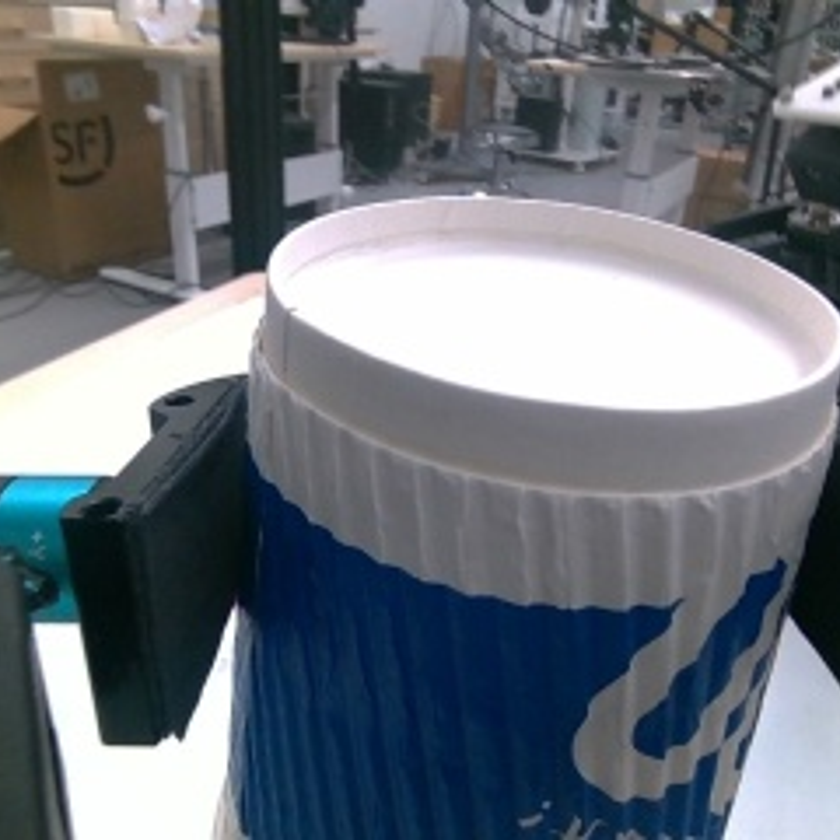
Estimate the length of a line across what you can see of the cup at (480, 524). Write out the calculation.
True span ≈ 5.8 cm
Edges: (258, 511), (803, 545)
Apparent span = √((803 − 258)² + (545 − 511)²) = 546 px
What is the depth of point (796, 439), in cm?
7.1
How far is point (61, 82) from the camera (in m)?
2.20
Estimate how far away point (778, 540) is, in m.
0.07
